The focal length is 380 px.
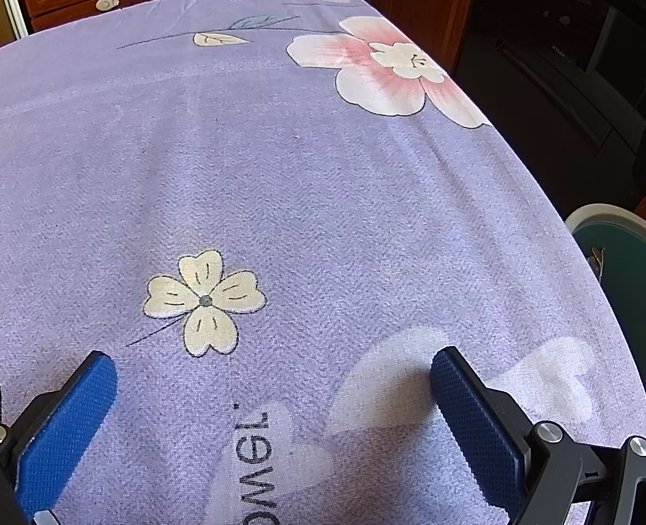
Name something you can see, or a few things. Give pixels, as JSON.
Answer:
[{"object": "oven", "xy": [589, 18]}]

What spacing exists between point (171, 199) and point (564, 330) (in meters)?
0.174

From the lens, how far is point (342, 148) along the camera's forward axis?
0.580ft

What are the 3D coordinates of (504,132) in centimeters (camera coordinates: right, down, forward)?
(42.5, -28.9, 76.9)

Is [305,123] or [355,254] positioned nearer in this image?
[355,254]

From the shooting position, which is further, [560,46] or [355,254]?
[560,46]

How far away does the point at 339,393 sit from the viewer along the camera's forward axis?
0.114 metres

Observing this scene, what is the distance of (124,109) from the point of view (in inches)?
7.23

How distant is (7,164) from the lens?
0.154m

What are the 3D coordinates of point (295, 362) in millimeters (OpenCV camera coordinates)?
(-8, 32, 118)

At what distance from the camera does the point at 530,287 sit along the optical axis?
143 mm

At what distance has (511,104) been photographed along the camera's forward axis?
2.340 ft

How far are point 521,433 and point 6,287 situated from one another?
0.595ft

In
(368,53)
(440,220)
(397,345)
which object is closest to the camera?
(397,345)

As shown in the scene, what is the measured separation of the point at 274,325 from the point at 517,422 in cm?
8.1

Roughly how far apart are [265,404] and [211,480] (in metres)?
0.029

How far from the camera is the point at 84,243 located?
13.2cm

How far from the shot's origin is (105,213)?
0.466 feet
